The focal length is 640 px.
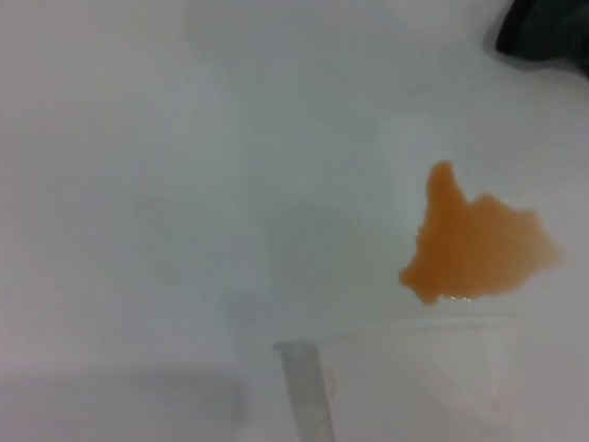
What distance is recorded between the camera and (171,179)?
0.951 feet

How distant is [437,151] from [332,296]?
0.294ft

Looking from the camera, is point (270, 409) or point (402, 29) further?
point (402, 29)

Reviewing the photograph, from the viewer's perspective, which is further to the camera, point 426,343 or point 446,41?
point 446,41

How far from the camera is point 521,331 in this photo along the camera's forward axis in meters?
0.28

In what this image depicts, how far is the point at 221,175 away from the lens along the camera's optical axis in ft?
0.96

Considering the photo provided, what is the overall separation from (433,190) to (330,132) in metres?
0.06

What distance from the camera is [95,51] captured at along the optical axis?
31.3 centimetres

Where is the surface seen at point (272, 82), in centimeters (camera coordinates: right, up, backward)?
(-1.1, 6.8, -31.5)

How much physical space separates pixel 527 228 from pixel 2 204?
0.768 ft

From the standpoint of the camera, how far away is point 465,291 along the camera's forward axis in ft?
0.92

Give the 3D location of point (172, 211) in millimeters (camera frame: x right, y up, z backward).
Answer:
(-54, 4, -284)

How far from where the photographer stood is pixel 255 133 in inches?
11.93

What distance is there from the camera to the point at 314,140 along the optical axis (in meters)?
0.30

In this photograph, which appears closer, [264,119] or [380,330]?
[380,330]

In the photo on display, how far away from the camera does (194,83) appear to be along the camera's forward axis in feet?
1.02

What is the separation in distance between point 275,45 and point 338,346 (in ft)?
0.51

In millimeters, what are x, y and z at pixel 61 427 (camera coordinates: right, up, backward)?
(-89, -80, -245)

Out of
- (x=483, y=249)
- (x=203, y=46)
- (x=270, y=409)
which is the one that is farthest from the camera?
(x=203, y=46)

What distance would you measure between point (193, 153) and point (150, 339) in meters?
0.09

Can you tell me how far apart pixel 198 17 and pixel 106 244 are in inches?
5.08

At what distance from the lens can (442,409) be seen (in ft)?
0.85

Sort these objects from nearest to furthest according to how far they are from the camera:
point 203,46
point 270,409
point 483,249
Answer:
point 270,409
point 483,249
point 203,46
